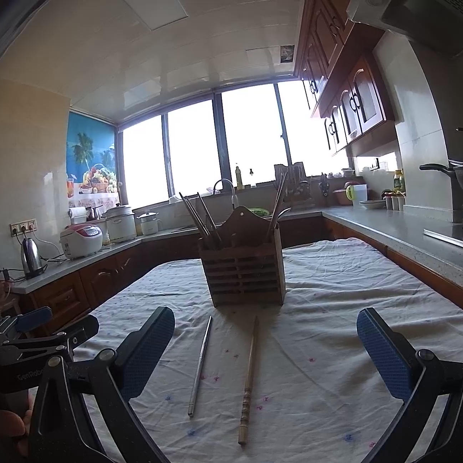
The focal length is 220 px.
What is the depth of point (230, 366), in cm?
24.2
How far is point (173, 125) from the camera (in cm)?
208.1
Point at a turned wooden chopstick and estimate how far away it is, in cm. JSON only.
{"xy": [246, 410], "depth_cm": 16.6}
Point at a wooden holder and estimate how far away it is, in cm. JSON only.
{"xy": [244, 272], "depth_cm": 39.1}
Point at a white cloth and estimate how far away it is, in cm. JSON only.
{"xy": [322, 402], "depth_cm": 16.5}
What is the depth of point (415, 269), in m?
0.400
